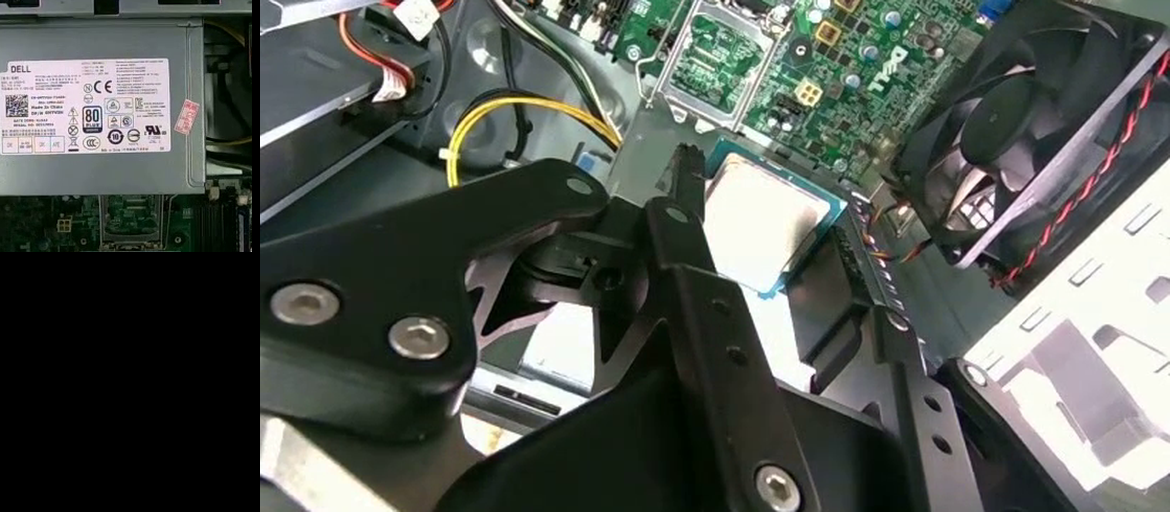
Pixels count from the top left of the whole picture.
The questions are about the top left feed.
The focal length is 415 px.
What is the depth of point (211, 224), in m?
0.324
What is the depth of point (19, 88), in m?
0.188
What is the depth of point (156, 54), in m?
0.188
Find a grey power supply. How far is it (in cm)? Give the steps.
Pixel: (75, 108)
Edges: (57, 21), (59, 193)
Apparent span = sqrt((59 - 57)^2 + (193 - 21)^2) = 172 px
Real span: about 7.8 cm
Distance from the camera = focal length * real span / apparent span = 415 * 7.8 / 172 = 18.8 cm
